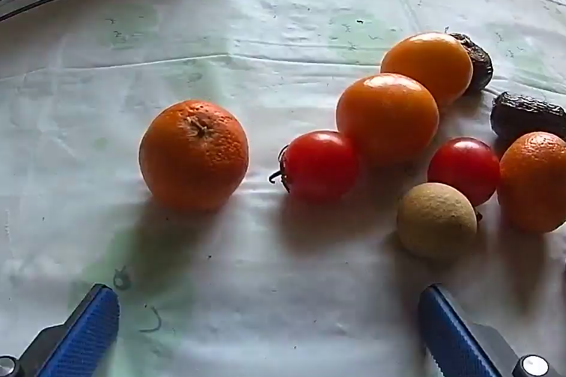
**Estimate the orange at (193, 151)'s real width, not how big it looks in the image. (Unit: cm) Just the number.**
3.7

